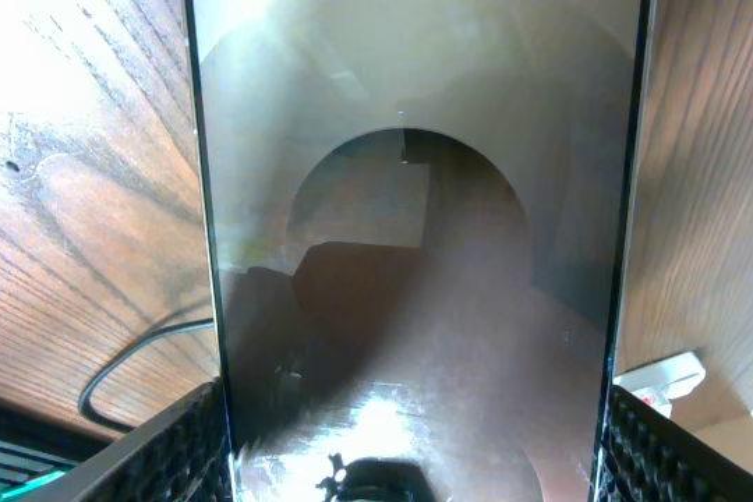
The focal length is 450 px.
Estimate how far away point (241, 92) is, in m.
0.072
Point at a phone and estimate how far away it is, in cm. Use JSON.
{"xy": [417, 123], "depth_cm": 7.4}
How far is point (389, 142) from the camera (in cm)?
7.5
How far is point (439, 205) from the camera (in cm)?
7.7
